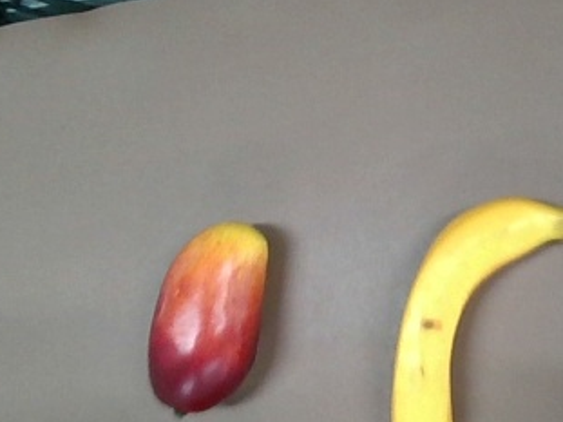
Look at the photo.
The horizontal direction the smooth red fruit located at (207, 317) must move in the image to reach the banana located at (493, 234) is right.
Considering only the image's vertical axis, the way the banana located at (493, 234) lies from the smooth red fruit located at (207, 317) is up.
